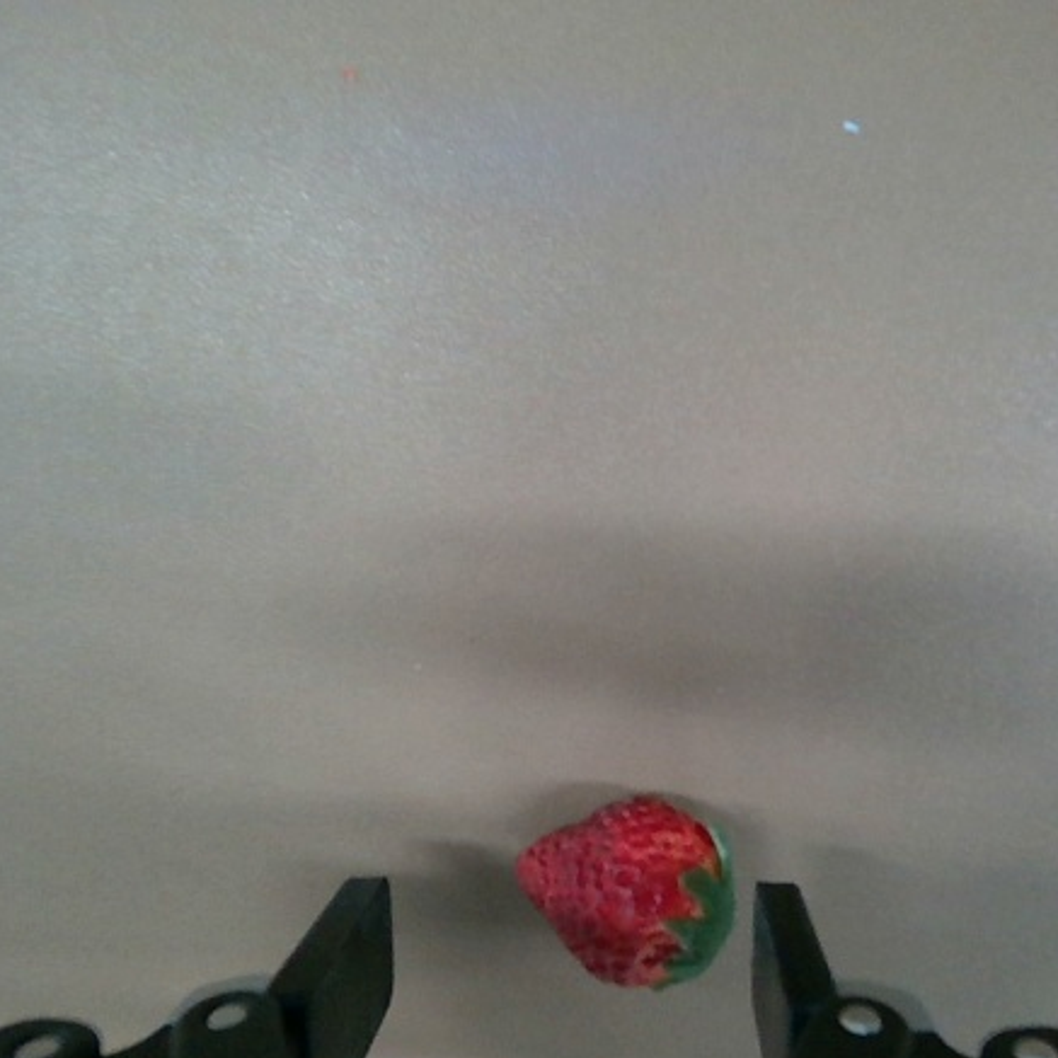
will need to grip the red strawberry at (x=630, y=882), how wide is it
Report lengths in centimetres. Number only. 3
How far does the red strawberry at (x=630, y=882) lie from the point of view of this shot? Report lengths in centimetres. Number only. 15
